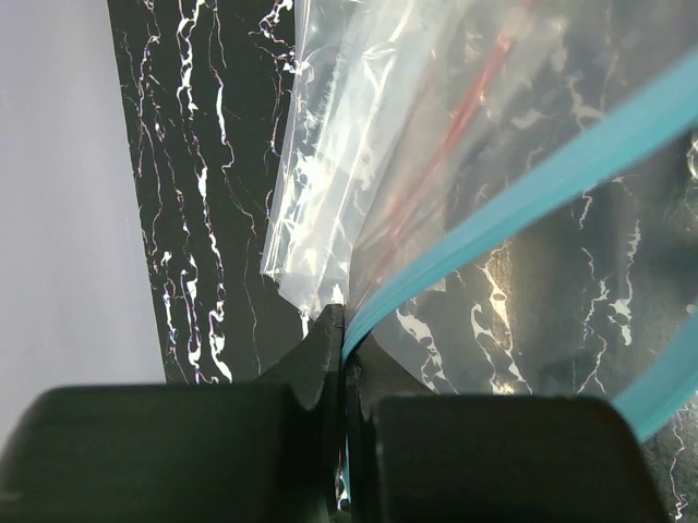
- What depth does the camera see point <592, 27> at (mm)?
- roughly 219 millimetres
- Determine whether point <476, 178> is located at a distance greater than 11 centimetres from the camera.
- yep
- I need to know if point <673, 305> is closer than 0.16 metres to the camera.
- nope
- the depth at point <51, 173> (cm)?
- roughly 43.4 centimetres
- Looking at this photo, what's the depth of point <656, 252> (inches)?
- roughly 8.7 inches
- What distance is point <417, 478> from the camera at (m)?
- roughly 0.031 metres
